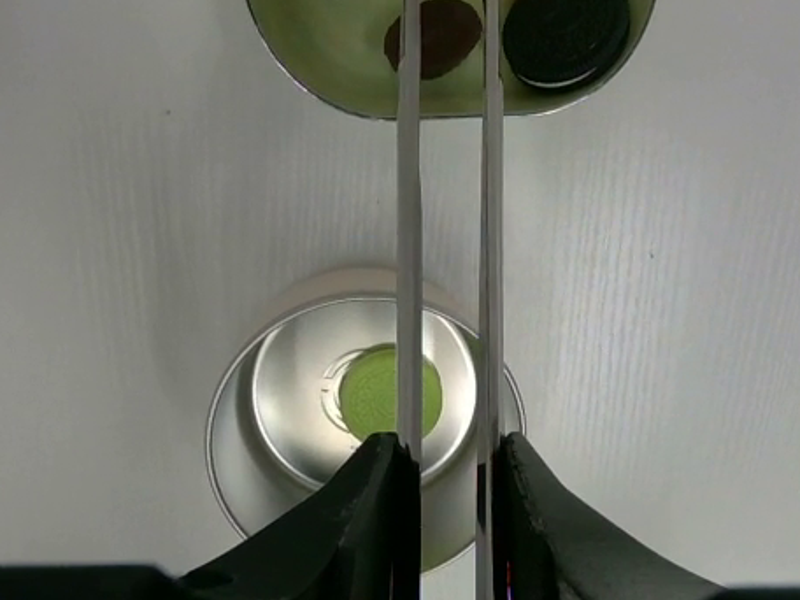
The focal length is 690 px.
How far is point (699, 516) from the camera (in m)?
0.352
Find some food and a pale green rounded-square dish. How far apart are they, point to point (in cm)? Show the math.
Food: at (567, 27), depth: about 24.4 cm
Pale green rounded-square dish: at (325, 41), depth: about 24.9 cm
Difference in the image plane: about 8.8 cm
Depth difference = 24.9 - 24.4 = 0.5 cm
Distance = sqrt(difference in the image plane^2 + depth difference^2) = sqrt(8.8^2 + 0.5^2) = 8.8 cm
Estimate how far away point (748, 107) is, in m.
0.290
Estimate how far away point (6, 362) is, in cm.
28.3
